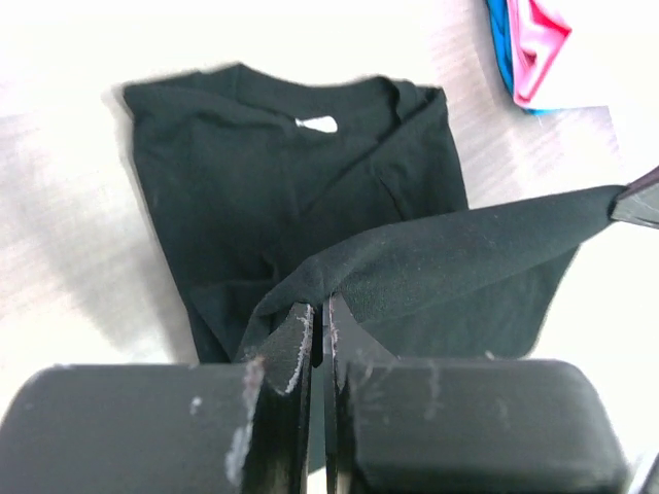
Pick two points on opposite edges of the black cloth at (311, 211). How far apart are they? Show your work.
True size ≈ 29.3 cm
Edges: (150, 214), (609, 207)
Apparent size = √((609 - 150)² + (214 - 207)²) = 459 px
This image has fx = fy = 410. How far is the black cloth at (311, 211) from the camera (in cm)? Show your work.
Distance = focal length × true size / apparent size = 410 × 29.3 / 459 = 26.2 cm
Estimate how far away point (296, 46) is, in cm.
29.8
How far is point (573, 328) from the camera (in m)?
0.481
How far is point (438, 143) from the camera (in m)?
0.364
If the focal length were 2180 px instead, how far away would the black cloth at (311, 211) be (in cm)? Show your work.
Distance = focal length × true size / apparent size = 2180 × 29.3 / 459 = 139.2 cm
